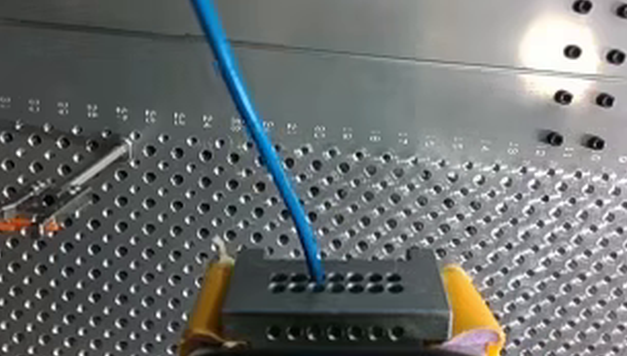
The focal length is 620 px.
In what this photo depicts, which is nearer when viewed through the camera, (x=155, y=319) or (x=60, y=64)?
(x=60, y=64)

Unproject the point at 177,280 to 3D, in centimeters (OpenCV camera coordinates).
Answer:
(-10.5, 7.9, 47.9)

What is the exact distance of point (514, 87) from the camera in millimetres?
431

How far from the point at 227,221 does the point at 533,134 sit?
231 mm

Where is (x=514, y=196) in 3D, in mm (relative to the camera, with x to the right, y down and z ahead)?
(150, 14, 456)

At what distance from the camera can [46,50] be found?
42.9 centimetres

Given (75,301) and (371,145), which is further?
(75,301)

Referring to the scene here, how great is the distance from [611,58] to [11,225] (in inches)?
15.03

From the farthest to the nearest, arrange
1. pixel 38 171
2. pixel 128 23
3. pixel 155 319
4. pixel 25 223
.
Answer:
pixel 155 319, pixel 38 171, pixel 128 23, pixel 25 223

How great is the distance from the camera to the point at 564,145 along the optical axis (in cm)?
44.2

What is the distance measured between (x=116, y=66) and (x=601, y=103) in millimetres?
337

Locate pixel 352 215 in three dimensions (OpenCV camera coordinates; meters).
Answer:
(0.029, 0.028, 0.459)

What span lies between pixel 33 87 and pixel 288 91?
0.577 ft

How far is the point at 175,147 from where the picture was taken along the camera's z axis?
446 mm

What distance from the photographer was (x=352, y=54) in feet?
1.40

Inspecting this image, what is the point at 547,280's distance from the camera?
472mm

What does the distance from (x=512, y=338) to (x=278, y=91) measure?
267mm

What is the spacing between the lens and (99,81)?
0.43 meters

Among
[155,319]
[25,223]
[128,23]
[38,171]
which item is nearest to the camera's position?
[25,223]

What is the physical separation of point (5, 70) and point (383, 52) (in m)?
0.26

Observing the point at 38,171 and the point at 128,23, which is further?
the point at 38,171

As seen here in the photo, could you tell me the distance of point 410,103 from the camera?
43.5 centimetres

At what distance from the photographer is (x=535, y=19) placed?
41.8 centimetres
